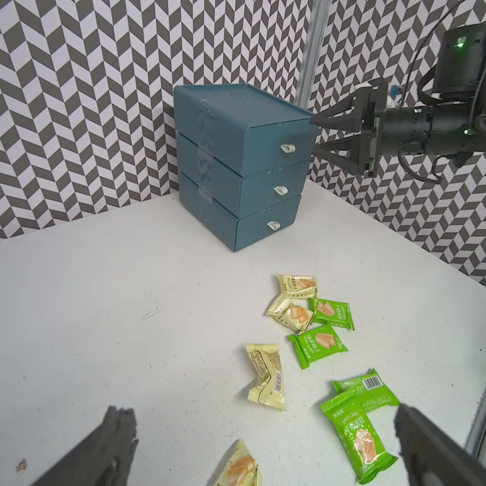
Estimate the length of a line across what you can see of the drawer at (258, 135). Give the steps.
True span ≈ 27.3 cm
Edges: (174, 98), (308, 158)
Apparent span = sqrt((308 - 174)^2 + (158 - 98)^2) = 147 px
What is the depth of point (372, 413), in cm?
36.7
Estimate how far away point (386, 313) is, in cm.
50.2
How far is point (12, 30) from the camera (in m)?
0.372
